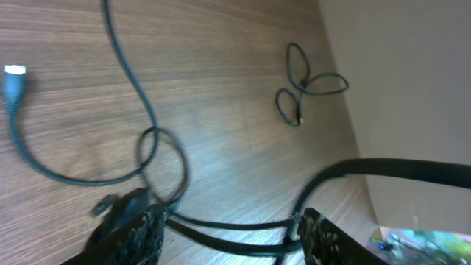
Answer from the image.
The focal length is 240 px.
Q: Which horizontal and vertical shift centers the end effector on the plug at x=15, y=73?
A: 21.4 centimetres to the left / 2.3 centimetres up
Q: How far ahead of the fingertips is the plug at x=15, y=73, measured along the gripper's pointing direction?
A: 15.9 centimetres
